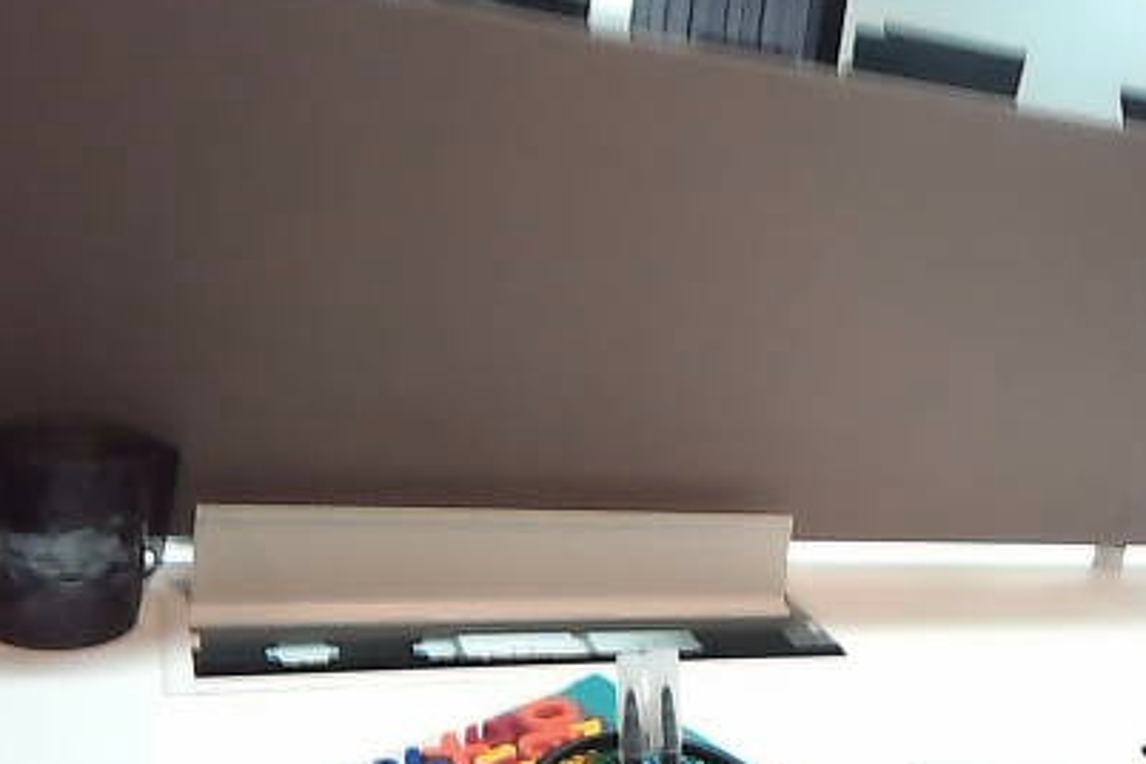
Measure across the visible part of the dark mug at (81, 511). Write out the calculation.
True size ≈ 11.5 cm
Opposite edges: (78, 649), (83, 421)
Size in pixels = √((83 − 78)² + (649 − 421)²) = 228 px
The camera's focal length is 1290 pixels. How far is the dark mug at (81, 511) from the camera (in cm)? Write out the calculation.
Distance = focal length × true size ÷ size in pixels = 1290 × 11.5 ÷ 228 = 65.1 cm
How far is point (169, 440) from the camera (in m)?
0.72
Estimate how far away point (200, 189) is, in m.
0.68
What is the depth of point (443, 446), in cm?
77.8
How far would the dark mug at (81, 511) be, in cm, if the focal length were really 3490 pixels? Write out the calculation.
Distance = focal length × true size ÷ size in pixels = 3490 × 11.5 ÷ 228 = 176.0 cm
